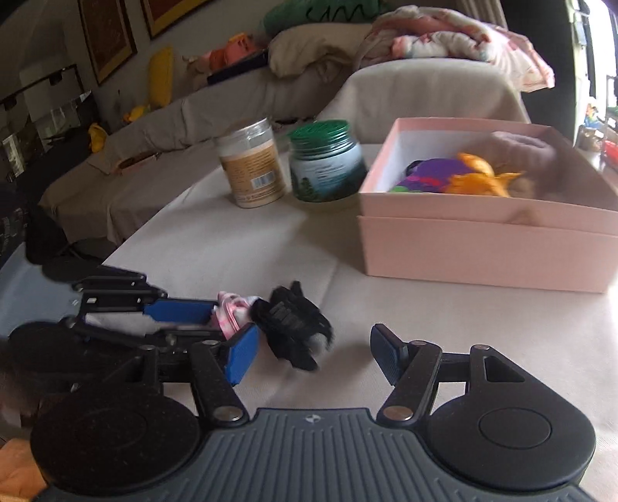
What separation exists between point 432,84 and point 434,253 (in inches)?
11.69

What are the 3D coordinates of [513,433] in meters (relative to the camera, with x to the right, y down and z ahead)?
(0.042, 0.036, 0.042)

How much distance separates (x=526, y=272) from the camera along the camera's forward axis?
151 millimetres

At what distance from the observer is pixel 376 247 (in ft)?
0.615

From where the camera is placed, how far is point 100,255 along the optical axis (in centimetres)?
135.4

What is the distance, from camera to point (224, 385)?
0.067 metres

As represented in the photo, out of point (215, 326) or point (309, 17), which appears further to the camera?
point (309, 17)

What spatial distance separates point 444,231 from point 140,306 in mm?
203

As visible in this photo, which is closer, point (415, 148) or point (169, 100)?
point (415, 148)

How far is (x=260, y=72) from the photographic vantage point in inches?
38.50

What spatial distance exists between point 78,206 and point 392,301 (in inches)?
68.39

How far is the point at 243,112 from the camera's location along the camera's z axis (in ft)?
3.670

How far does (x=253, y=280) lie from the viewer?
0.237 m

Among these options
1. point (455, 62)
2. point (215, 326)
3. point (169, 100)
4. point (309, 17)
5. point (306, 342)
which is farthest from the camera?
point (169, 100)

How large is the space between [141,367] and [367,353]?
12.3 centimetres

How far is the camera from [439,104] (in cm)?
33.3

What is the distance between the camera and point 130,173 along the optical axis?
123.6 centimetres

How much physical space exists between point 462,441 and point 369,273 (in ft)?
0.541

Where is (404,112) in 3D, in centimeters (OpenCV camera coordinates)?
(13.5, -21.9, 37.0)

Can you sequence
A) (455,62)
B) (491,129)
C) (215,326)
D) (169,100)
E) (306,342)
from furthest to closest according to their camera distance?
1. (169,100)
2. (455,62)
3. (491,129)
4. (215,326)
5. (306,342)

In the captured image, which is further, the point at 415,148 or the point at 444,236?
the point at 415,148

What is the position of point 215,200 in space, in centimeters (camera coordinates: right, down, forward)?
(-14.3, -9.0, 40.2)

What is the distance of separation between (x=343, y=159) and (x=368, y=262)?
11.4 cm
